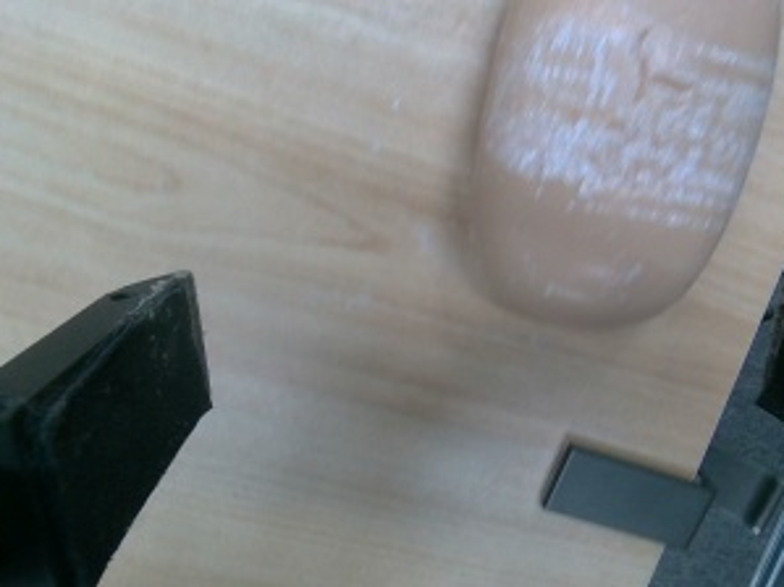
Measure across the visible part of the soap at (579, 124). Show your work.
Physical size ~ 5.5 cm
Endpoints: (484, 106), (751, 158)
Apparent size = sqrt((751 - 484)**2 + (158 - 106)**2) = 272 px
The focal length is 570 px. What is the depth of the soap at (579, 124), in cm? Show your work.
Depth = focal length * physical size / apparent size = 570 * 5.5 / 272 = 11.5 cm
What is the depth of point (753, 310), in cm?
14.9
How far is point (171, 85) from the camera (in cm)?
13.0
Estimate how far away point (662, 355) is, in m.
0.150
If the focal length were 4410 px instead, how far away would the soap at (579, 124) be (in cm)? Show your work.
Depth = focal length * physical size / apparent size = 4410 * 5.5 / 272 = 89.2 cm
